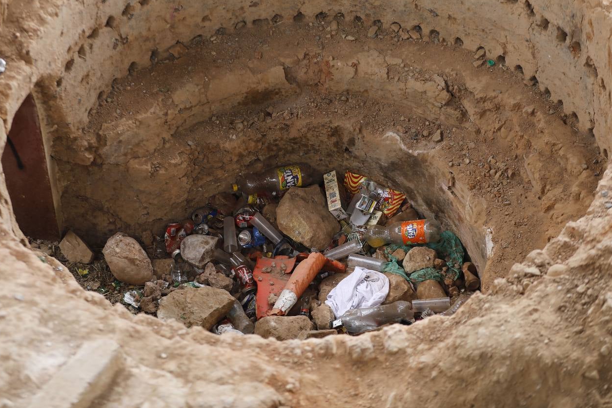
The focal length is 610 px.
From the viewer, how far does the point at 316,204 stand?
5184 mm

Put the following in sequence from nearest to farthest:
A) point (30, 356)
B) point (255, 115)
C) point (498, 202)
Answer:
1. point (30, 356)
2. point (498, 202)
3. point (255, 115)

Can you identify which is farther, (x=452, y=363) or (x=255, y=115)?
(x=255, y=115)

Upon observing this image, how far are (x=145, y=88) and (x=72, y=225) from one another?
1.26m

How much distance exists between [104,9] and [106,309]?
2274 mm

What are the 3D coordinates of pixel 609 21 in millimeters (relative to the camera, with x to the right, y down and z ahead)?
(1659, -997, 3322)

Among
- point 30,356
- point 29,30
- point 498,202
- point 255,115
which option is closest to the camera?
point 30,356

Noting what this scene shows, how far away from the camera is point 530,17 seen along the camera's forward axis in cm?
396

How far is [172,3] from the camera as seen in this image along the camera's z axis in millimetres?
4411

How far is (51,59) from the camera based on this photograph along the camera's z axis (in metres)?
3.68

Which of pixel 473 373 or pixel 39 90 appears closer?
pixel 473 373

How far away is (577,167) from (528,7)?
1.09m

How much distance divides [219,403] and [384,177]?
10.4 feet

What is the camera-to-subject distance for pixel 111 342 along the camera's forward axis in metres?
2.36

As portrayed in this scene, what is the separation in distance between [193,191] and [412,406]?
123 inches

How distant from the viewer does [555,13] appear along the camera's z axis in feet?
12.2

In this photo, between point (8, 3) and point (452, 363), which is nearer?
point (452, 363)

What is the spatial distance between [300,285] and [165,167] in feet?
4.56

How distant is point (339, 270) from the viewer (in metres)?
4.92

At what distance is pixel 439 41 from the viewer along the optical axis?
4648 mm

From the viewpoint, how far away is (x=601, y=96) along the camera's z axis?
3.50 meters

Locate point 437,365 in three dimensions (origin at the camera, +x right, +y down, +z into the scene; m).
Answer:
(0.54, 0.66, 2.49)

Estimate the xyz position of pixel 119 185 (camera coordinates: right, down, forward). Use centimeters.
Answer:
(-146, -14, 476)
